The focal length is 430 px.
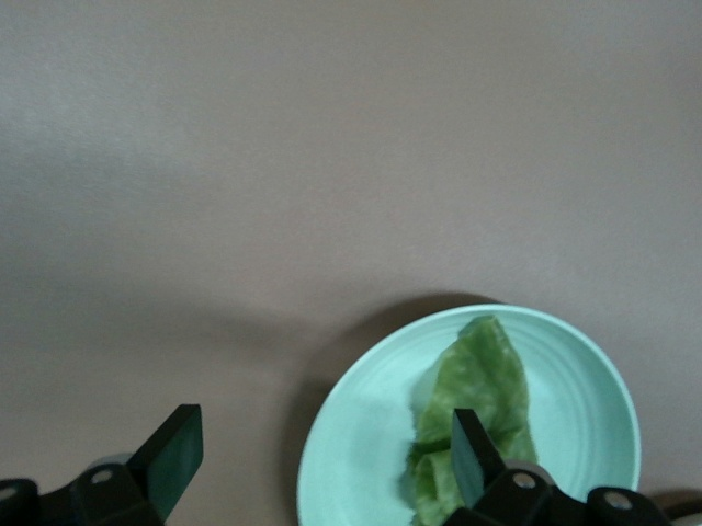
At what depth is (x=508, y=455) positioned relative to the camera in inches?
9.08

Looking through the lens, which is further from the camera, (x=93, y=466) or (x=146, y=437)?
(x=146, y=437)

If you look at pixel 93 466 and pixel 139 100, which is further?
pixel 139 100

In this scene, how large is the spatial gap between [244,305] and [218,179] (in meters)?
0.067

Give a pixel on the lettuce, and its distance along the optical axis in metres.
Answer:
[480,378], 0.233 metres

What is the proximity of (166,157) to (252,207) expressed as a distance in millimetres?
50

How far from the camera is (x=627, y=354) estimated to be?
0.267 m

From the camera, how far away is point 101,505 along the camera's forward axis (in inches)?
3.62

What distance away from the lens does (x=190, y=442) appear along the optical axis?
0.140m

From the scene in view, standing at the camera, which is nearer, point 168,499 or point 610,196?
point 168,499

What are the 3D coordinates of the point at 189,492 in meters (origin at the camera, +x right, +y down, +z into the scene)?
(-0.091, 0.124, 0.231)

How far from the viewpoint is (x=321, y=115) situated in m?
0.224

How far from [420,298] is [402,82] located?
11.9 cm

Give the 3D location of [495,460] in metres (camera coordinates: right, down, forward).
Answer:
(0.039, 0.053, 0.116)

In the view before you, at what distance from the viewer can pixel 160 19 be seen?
8.20 inches

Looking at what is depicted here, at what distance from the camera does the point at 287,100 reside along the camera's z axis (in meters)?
0.221

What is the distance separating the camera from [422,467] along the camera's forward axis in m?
0.225

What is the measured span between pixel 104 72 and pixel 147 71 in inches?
0.79
